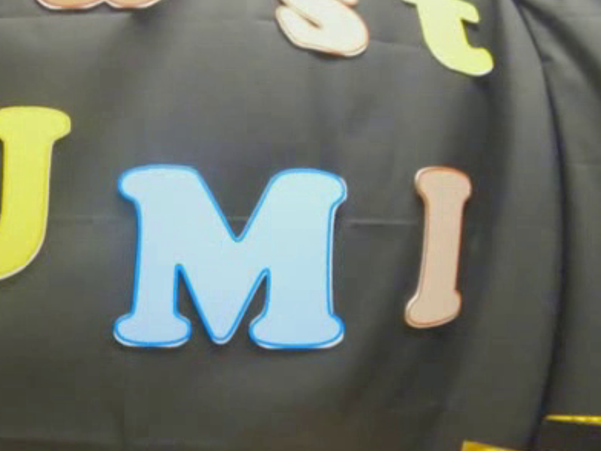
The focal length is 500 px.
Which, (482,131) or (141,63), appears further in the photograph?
(482,131)

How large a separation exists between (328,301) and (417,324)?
164mm

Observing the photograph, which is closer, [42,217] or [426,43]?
[42,217]

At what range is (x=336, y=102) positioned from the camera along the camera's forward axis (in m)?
0.73

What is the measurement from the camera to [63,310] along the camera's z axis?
0.55 metres

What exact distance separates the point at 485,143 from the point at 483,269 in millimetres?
245

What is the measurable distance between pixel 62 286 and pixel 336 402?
457mm

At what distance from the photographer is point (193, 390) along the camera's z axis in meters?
0.62

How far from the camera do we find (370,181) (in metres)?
0.74

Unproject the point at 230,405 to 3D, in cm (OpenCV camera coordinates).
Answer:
(-8.4, 28.5, 64.6)

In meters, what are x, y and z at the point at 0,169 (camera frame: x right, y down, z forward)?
(-0.371, -0.089, 0.532)

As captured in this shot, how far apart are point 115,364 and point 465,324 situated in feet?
1.81

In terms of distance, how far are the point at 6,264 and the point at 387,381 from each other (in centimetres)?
60.0

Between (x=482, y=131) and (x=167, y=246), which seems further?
(x=482, y=131)

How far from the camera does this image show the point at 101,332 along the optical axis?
0.57 metres

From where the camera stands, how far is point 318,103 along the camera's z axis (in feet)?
2.35

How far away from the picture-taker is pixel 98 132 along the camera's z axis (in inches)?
22.84

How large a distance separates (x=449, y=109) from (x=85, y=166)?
2.026 ft

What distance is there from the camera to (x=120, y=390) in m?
0.58

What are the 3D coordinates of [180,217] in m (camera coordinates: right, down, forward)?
(-0.153, -0.012, 0.612)

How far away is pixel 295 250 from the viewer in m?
0.68
